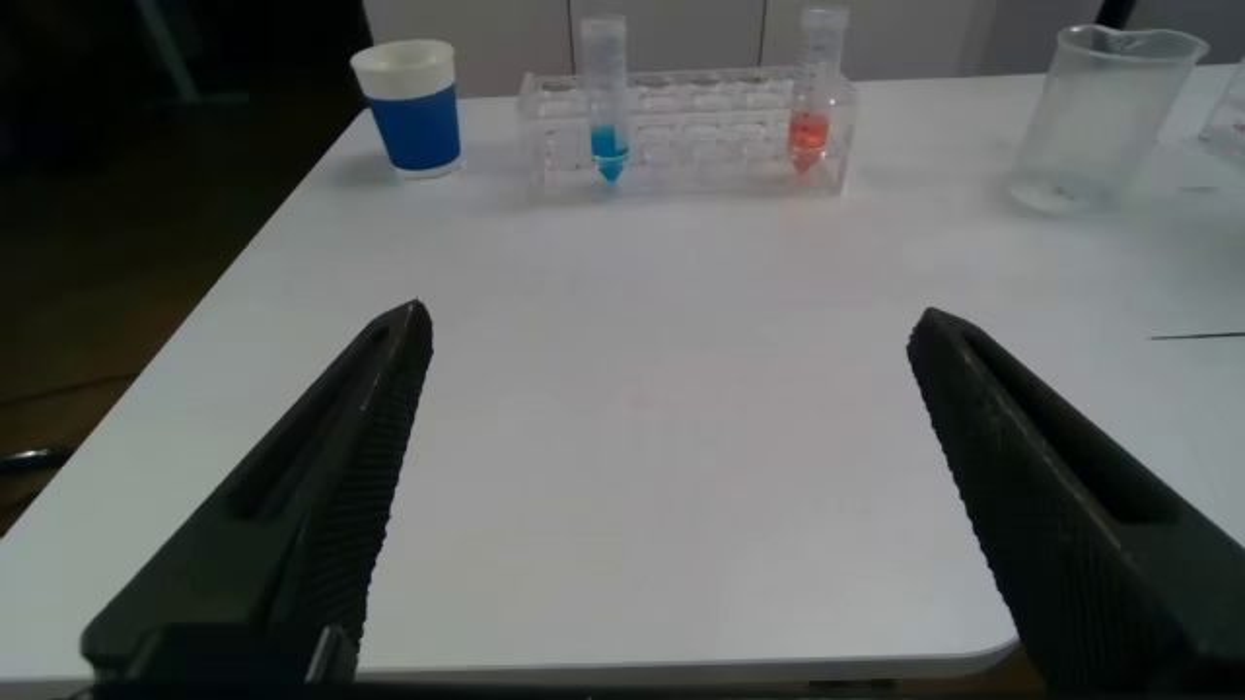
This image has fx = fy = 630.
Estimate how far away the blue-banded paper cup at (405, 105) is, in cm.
49.6
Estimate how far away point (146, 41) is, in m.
2.895
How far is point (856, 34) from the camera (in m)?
1.155
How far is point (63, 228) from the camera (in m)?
2.106
